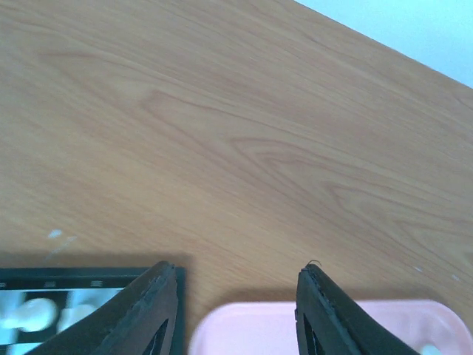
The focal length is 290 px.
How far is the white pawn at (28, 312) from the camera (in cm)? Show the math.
Real size ~ 1.9 cm
Endpoints: (28, 300), (28, 331)
Size in the image = 331 - 300 = 31 px
Depth = focal length * real size / size in the image = 290 * 1.9 / 31 = 17.8 cm
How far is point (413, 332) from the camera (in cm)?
23.4
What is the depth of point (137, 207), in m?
0.240
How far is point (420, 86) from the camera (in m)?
0.318
